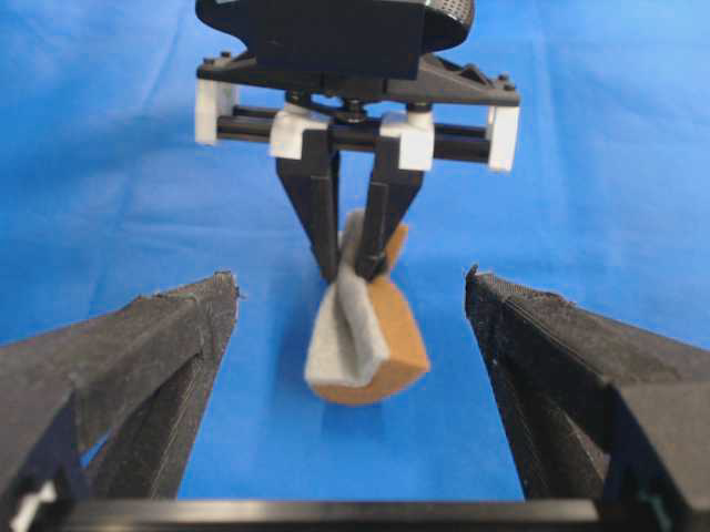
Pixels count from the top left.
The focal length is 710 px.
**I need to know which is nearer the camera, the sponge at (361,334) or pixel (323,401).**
the sponge at (361,334)

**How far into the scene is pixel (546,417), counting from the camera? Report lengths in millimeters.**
132 mm

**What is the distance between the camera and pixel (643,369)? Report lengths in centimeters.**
9.7 cm

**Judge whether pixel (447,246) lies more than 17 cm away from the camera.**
yes

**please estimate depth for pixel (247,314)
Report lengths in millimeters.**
384 mm

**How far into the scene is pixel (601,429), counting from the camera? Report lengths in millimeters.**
94 mm

